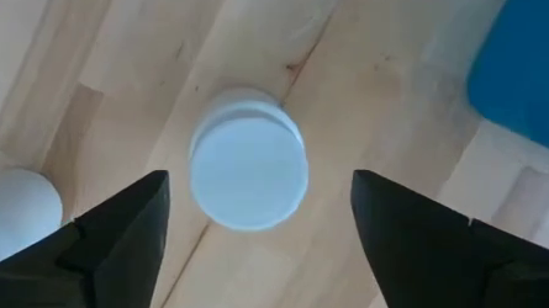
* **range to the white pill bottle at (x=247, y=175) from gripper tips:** 0.8 cm
